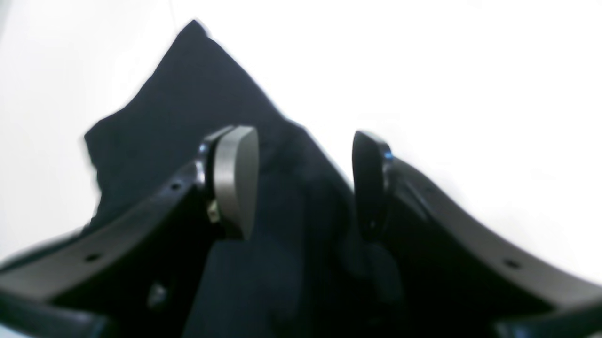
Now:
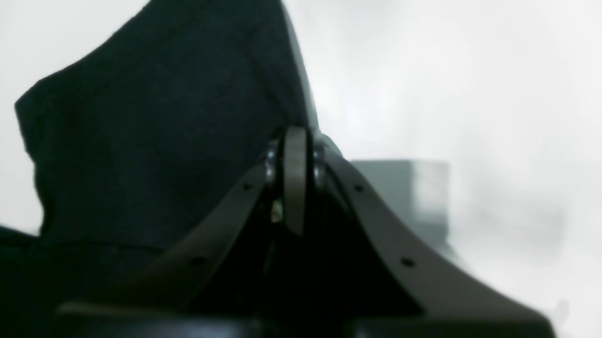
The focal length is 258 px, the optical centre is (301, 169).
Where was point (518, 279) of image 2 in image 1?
[398, 147]
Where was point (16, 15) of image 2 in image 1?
[83, 100]
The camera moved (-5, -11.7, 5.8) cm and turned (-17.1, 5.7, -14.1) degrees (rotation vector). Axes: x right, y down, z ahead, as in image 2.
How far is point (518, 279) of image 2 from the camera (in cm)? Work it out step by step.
In image 1: (398, 147)
Lens distortion: small
Without the rotation = (398, 147) rotated by (17.1, -5.7, 14.1) degrees = (387, 91)
Parallax in y = 91 − 279 = -188 px
Pixels from centre = 91 − 169 = -78 px
Depth = (focal length × move down − pixels from centre × move ahead) ÷ parallax = (258 × (-11.7) − (-78) × 5.8) ÷ (-188) = (-3018.6 − (-452.4)) ÷ (-188) = -2566.2 ÷ (-188) = 13.6 cm
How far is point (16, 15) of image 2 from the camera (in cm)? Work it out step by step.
In image 1: (83, 100)
Lens distortion: too large to triangulate
Estimated depth ≈ 16.8 cm
